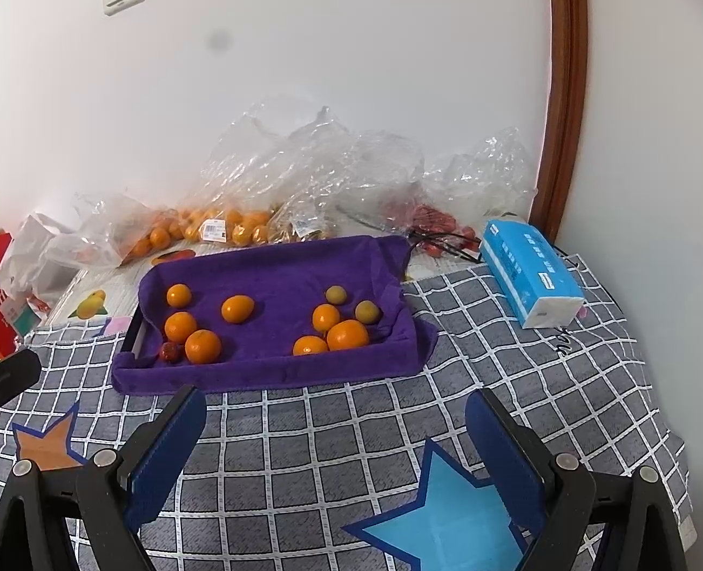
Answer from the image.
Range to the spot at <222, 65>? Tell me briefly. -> Approximately 43.8 cm.
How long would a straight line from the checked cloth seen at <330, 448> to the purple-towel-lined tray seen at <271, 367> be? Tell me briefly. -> Estimated: 9.5 cm.
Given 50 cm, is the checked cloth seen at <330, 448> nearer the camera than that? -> yes
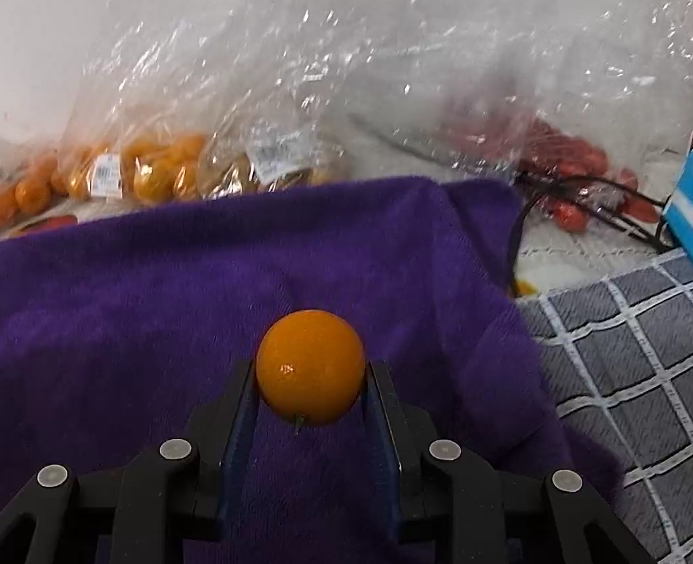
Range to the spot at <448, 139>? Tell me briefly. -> Approximately 24.2 cm.
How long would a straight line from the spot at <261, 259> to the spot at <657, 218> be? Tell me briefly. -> Estimated: 27.5 cm.
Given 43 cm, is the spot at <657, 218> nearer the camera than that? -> yes
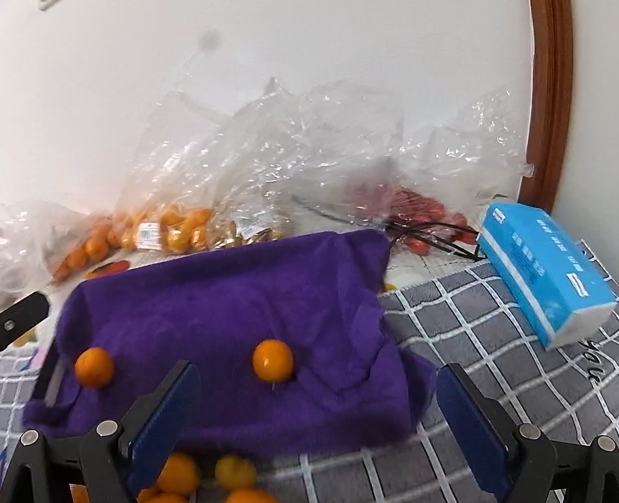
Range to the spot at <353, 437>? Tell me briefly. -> Approximately 16.9 cm.
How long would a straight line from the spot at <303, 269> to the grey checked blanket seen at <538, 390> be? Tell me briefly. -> Estimated: 25.2 cm.
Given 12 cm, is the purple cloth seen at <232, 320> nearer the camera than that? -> no
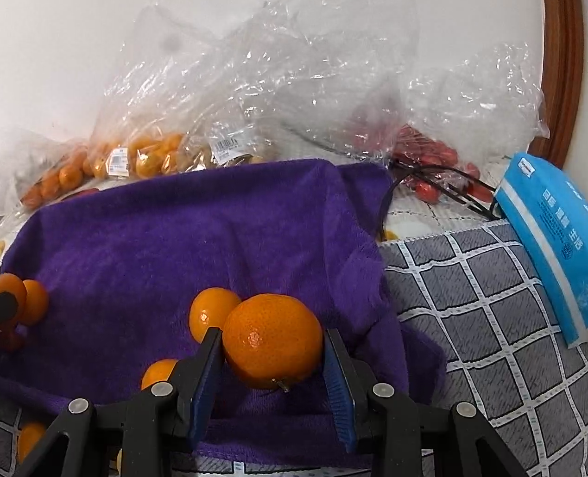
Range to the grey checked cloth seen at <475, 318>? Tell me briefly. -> Approximately 15.1 cm.
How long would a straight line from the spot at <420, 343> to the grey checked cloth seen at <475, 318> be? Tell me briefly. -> Estimated: 5.2 cm.
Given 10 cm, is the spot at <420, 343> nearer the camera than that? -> no
